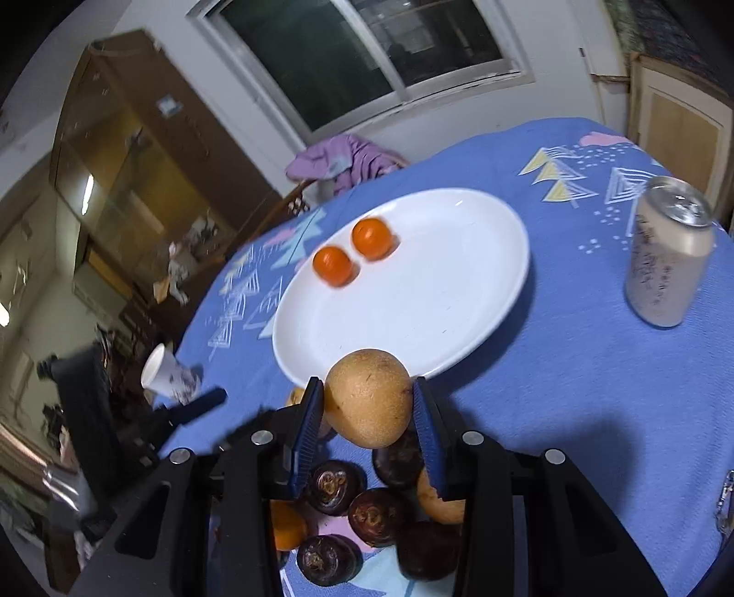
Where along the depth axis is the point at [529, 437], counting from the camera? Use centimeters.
14.2 centimeters

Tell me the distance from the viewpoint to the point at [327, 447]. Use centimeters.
21.0 centimeters

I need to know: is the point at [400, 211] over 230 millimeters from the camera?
yes

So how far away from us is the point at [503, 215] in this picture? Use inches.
8.9 inches

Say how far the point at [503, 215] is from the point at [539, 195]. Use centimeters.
8.5 centimeters

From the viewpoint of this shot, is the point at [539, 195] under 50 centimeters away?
yes

